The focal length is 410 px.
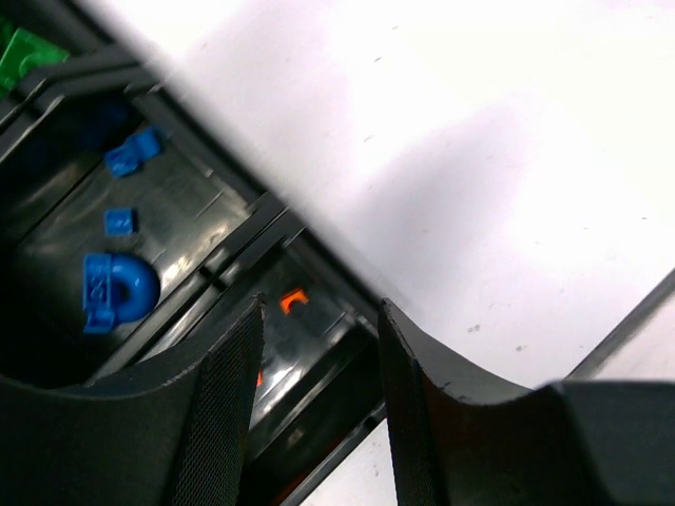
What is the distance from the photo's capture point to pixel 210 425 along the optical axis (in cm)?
8.9

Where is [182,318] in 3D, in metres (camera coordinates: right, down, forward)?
(-0.078, 0.032, 0.210)

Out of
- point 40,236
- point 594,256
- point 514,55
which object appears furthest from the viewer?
point 594,256

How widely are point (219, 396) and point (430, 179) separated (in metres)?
0.24

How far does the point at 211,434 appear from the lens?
0.294 ft

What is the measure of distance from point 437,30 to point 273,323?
0.23 meters

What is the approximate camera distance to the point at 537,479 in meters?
0.04

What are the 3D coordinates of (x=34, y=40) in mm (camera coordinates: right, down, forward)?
(-180, -128, 243)

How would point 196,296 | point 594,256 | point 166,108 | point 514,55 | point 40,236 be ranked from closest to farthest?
point 196,296 → point 166,108 → point 40,236 → point 514,55 → point 594,256

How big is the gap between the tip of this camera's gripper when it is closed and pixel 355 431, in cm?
11.3

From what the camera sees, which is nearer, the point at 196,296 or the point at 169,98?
the point at 196,296

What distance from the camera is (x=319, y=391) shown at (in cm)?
29.7

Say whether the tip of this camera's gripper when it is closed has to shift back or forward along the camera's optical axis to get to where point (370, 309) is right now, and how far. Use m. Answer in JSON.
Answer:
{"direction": "forward", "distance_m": 0.114}

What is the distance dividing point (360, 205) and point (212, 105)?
0.397 ft

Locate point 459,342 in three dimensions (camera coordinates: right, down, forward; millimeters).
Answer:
(93, 65, 311)

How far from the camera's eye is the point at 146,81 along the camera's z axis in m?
0.24

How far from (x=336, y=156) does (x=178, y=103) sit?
106 mm

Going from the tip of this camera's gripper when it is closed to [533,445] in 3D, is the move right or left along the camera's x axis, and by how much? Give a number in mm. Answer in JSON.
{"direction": "right", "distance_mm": 25}

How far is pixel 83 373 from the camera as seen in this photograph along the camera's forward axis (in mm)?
260

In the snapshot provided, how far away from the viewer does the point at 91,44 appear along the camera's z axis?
0.756 ft

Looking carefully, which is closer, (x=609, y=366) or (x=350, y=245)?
(x=350, y=245)

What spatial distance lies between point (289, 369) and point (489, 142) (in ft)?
0.71

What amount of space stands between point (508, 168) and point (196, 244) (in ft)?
0.75

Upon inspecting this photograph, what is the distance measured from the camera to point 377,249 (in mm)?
298

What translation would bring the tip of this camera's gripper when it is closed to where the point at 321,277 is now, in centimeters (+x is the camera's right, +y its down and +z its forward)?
(-0.3, -0.4, 10.5)

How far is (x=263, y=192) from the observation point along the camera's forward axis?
0.834 ft
